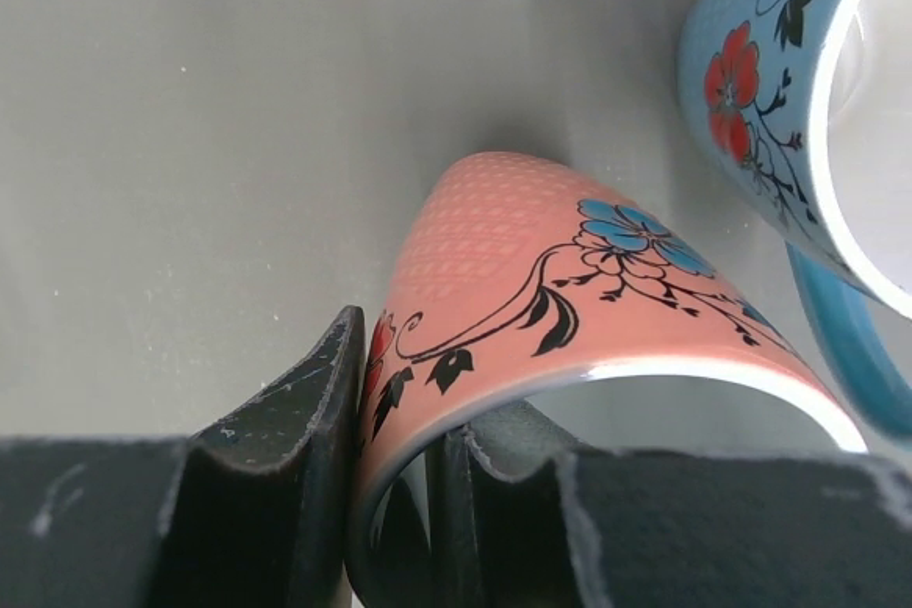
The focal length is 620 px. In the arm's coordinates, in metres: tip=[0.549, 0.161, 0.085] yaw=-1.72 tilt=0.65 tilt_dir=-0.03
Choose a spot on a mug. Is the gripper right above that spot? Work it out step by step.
Mug: at (795, 52)
Where the gripper would land: (414, 262)
Gap right in the picture ≈ 0.063 m
Gap up in the picture ≈ 0.060 m
Picture right, in the arm's axes = (cos(yaw), sin(yaw)) = (cos(-1.72), sin(-1.72)) = (-0.149, -0.989)
Picture up, in the arm's axes = (-sin(yaw), cos(yaw)) = (0.989, -0.149)
Move = gap right × picture right + gap up × picture up = 0.063 × (-0.149, -0.989) + 0.060 × (0.989, -0.149) = (0.050, -0.071) m
New position = tip + move = (0.549, 0.161) + (0.050, -0.071) = (0.599, 0.090) m
Length of the move = √(0.050² + (-0.071)²) = 0.087 m
Lined up (within 0.02 m)? 0.087 ≥ 0.02, so no
